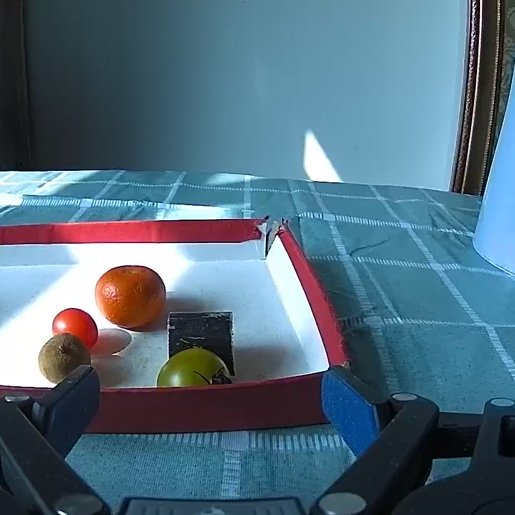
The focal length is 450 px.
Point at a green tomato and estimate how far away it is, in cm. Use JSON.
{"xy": [193, 369], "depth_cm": 20.7}
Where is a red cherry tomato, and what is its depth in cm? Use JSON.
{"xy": [76, 326], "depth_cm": 25.1}
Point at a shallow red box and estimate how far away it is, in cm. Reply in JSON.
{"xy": [204, 409], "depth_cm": 19.7}
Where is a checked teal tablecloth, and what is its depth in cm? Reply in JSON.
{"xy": [486, 346], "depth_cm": 26.6}
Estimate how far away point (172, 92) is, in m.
1.139
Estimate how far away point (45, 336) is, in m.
0.272
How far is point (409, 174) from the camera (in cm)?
100.0
